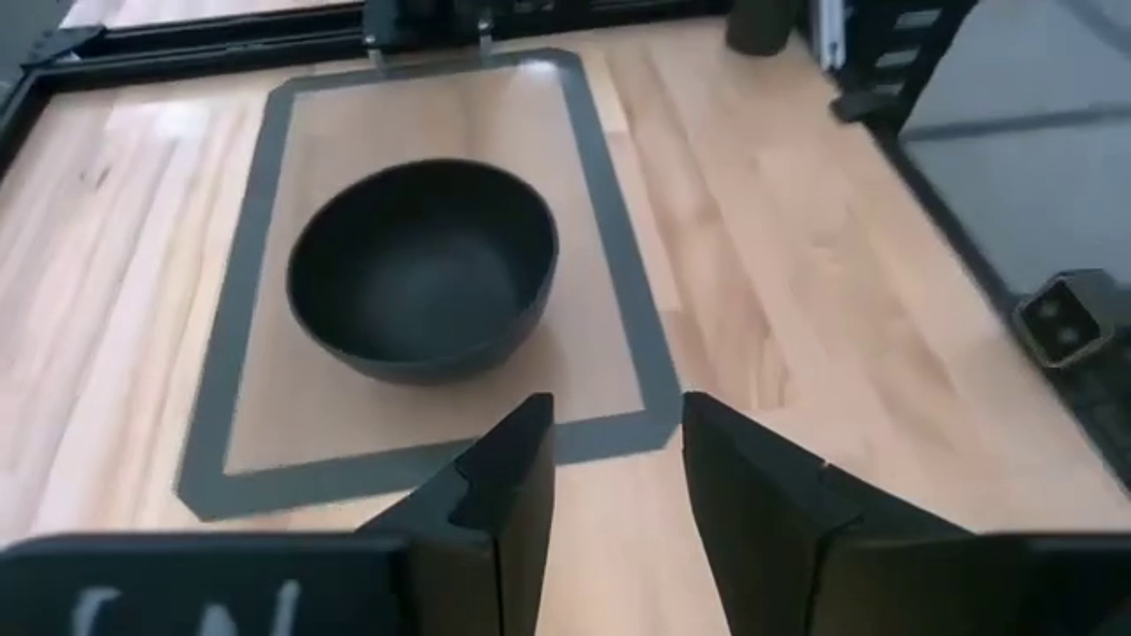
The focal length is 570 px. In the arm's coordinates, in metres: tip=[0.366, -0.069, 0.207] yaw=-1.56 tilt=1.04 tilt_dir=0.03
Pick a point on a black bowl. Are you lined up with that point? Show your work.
Black bowl: at (425, 265)
Where the gripper would land, going straight down: below the picture
Offset right in the picture ≈ -0.110 m
Offset up in the picture ≈ 0.205 m
Picture right, in the arm's axes = (cos(yaw), sin(yaw)) = (cos(-1.56), sin(-1.56)) = (0.011, -1.000)
Picture up, in the arm's axes = (-sin(yaw), cos(yaw)) = (1.000, 0.011)
Move = offset right × picture right + offset up × picture up = -0.110 × (0.011, -1.000) + 0.205 × (1.000, 0.011) = (0.204, 0.112) m
New position = tip + move = (0.366, -0.069) + (0.204, 0.112) = (0.570, 0.043) m
Length of the move = √(0.204² + 0.112²) = 0.233 m
Lined up (within 0.02 m)? 0.233 ≥ 0.02, so no
